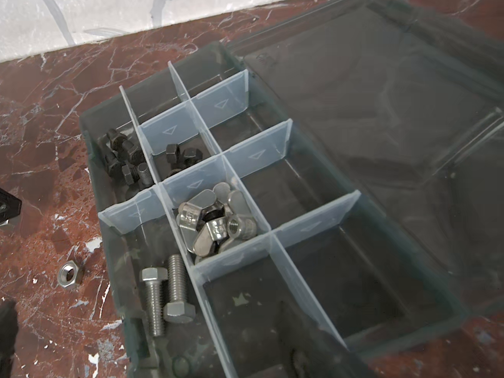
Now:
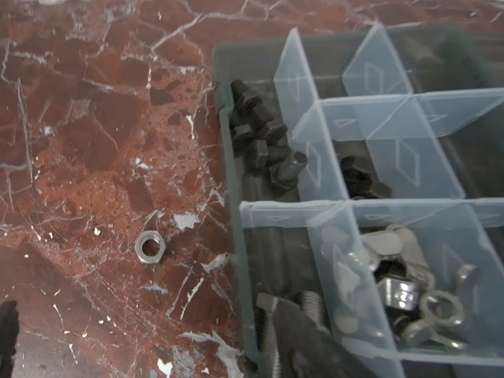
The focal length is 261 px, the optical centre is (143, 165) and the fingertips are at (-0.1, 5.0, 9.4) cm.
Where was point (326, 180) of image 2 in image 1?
[154, 175]
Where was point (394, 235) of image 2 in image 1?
[210, 191]
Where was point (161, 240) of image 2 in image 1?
[74, 265]
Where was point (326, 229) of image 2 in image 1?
[165, 207]
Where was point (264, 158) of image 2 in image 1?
[129, 176]
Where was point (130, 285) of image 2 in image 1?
[62, 309]
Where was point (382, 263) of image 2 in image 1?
[208, 213]
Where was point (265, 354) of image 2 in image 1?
[147, 311]
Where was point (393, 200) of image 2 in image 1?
[183, 171]
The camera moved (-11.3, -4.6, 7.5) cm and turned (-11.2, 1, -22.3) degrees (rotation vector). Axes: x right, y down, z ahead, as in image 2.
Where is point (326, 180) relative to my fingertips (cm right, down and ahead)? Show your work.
In image 1: (154, 175)
Lens distortion: small
Corrected for the turn = (154, 175) rotated by (11.2, -1, 22.3) degrees = (155, 128)
Disparity in x = 155 - 326 = -171 px
Pixels from centre = 155 - 143 = 12 px
Depth = (focal length * move right - pixels from centre * move ahead) / disparity = (261 * (-11.3) - 12 * 7.5) / (-171) = (-2949.3 - 90) / (-171) = -3039.3 / (-171) = 17.8 cm
Right of the camera = (x - centre x) * depth / focal length = (326 - 143) * 17.8 / 261 = 12.5 cm
Down from the camera = (y - centre y) * depth / focal length = (180 - 165) * 17.8 / 261 = 1.0 cm
Offset = (right, down, depth) - fingertips = (12.5, 1.0, 17.8) - (-0.1, 5.0, 9.4) = (12.6, -4.0, 8.4) cm
Would closing now pinch that exact spot? no
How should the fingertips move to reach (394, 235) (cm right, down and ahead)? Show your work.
In image 1: (210, 191)
Lens distortion: small
Corrected for the turn = (210, 191) rotated by (11.2, -1, 22.3) degrees = (200, 163)
Disparity in x = 200 - 394 = -194 px
Pixels from centre = 200 - 143 = 57 px
Depth = (focal length * move right - pixels from centre * move ahead) / disparity = (261 * (-11.3) - 57 * 7.5) / (-194) = (-2949.3 - 427.5) / (-194) = -3376.8 / (-194) = 17.4 cm
Right of the camera: about 16.9 cm
Down from the camera: about 4.4 cm
Offset = (right, down, depth) - fingertips = (16.9, 4.4, 17.4) - (-0.1, 5.0, 9.4) = (17.0, -0.6, 8.0) cm
Would closing now pinch that exact spot? no
